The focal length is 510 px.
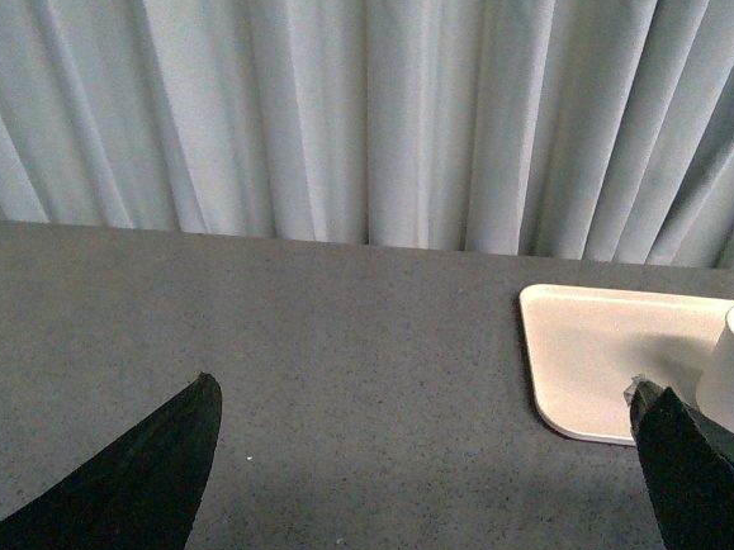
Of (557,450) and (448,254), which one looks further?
(448,254)

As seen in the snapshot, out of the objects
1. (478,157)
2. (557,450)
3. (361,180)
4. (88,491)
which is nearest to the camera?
(88,491)

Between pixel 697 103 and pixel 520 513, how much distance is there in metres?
0.463

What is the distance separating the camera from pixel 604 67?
52.5 centimetres

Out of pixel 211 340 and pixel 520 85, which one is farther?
pixel 520 85

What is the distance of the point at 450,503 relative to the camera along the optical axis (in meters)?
0.342

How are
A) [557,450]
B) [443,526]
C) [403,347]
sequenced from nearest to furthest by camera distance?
[443,526]
[557,450]
[403,347]

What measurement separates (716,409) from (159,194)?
69.7 cm

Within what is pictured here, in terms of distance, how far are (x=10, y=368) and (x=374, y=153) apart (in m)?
0.446

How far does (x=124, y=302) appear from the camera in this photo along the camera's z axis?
57.5 cm

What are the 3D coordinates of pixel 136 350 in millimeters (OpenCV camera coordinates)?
(-226, 74, 496)

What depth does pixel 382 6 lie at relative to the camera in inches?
20.89

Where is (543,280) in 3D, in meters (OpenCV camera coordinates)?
(0.216, 0.007, 0.617)

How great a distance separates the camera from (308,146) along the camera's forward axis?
24.83 inches

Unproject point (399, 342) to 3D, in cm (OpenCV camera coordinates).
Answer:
(3.3, 6.8, 50.6)

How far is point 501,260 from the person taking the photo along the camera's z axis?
2.193 feet

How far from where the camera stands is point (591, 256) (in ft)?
2.157

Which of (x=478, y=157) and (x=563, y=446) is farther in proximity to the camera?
(x=478, y=157)

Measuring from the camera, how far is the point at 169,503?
0.080m

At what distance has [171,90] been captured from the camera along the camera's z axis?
593 millimetres

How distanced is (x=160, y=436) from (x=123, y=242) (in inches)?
28.19

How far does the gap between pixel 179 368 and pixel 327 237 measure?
0.311 meters

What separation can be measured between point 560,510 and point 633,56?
439mm
